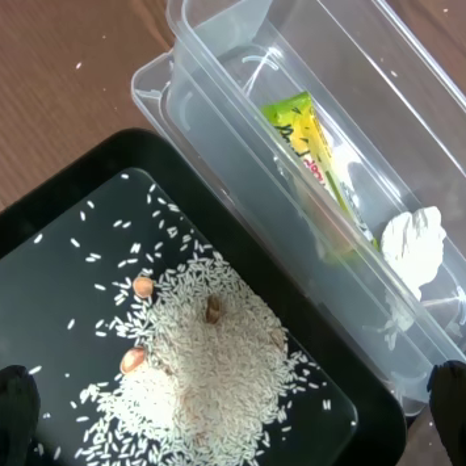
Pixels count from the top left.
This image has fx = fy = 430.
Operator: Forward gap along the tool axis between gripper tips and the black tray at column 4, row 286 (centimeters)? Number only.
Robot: 15.2
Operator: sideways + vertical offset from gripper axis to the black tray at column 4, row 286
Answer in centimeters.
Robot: 14.0 left; 6.9 down
